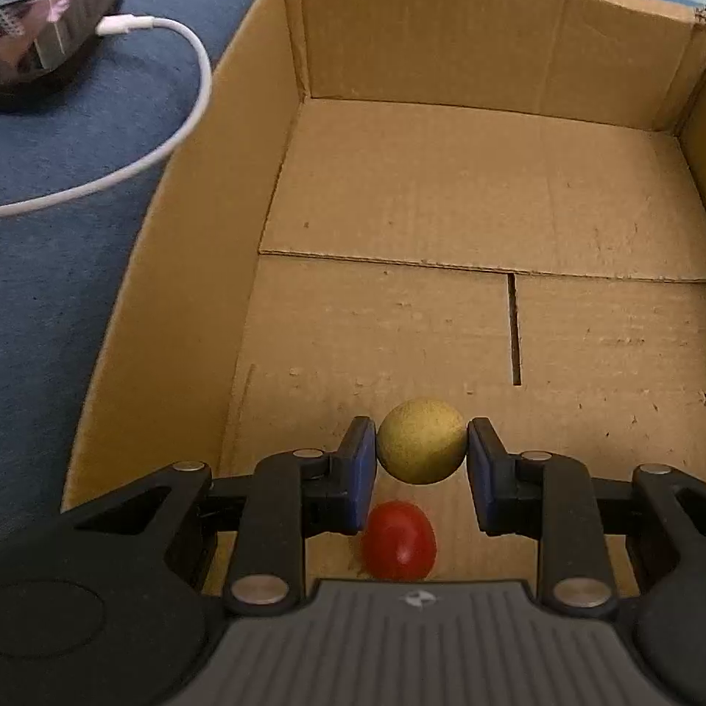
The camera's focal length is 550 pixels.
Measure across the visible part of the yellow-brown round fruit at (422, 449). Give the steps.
Real size ~ 2.3 cm
Edge pixels: (422, 400), (422, 485)
Size in pixels = 485 - 400 = 85 px
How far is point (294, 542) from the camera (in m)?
0.071
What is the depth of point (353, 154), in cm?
32.4
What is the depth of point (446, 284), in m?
0.285
